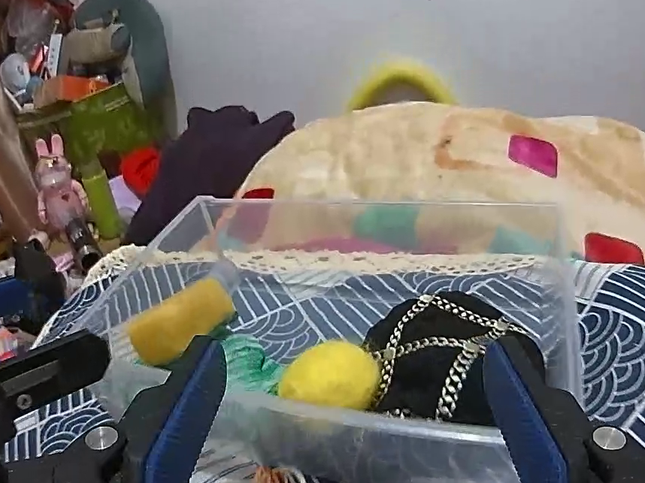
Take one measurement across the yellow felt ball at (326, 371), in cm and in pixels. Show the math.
Real span ≈ 4.4 cm
Edge pixels: (288, 364), (379, 382)
Span in pixels = √((379 − 288)² + (382 − 364)²) = 93 px
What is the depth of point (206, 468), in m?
0.225
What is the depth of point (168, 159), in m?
0.814
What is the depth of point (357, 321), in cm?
30.9
